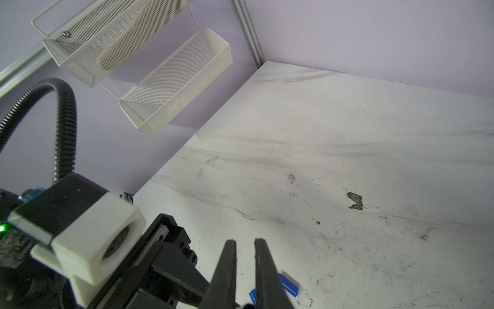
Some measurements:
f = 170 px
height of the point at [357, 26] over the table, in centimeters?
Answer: 11.2
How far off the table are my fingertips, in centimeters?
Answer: 25.0
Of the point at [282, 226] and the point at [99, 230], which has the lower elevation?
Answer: point at [282, 226]
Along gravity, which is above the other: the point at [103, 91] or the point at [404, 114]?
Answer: point at [103, 91]
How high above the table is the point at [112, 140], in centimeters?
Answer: 15.9
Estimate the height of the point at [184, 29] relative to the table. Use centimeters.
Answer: 24.5
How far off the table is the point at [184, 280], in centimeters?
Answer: 22.1
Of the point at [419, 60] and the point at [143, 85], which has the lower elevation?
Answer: point at [419, 60]
